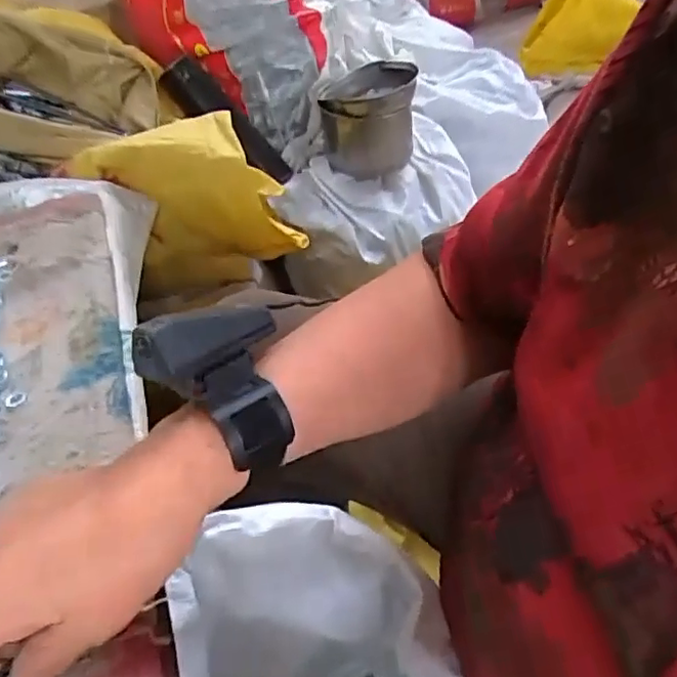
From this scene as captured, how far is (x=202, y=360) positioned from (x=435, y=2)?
2502mm

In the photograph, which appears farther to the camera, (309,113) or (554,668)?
(309,113)

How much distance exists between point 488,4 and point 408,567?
2714 mm

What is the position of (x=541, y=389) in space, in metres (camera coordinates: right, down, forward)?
(0.087, 0.022, 0.257)

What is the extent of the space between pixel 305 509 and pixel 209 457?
6.05 inches

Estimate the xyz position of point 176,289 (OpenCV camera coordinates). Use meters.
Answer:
(-0.204, -0.064, 0.785)

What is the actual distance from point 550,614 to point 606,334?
0.449ft

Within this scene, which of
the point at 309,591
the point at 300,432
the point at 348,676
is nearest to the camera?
the point at 300,432

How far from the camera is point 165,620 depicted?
1.047 ft

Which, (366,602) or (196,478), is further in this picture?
(366,602)

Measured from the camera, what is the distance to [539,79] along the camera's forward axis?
172.7 cm

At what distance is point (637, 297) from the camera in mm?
231

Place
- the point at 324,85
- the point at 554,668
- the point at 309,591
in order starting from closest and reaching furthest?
the point at 554,668, the point at 309,591, the point at 324,85

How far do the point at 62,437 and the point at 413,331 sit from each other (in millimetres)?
230

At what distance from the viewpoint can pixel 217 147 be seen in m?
0.625

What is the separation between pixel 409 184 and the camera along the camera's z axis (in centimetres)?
85.7

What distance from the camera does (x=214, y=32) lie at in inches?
34.95

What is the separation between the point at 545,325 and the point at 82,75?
2.453ft

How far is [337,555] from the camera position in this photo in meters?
0.443

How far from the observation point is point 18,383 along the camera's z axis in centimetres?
44.4

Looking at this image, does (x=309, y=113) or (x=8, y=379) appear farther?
(x=309, y=113)

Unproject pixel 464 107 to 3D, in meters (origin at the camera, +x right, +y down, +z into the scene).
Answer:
(0.233, -0.428, 1.083)

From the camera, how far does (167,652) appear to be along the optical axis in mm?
315
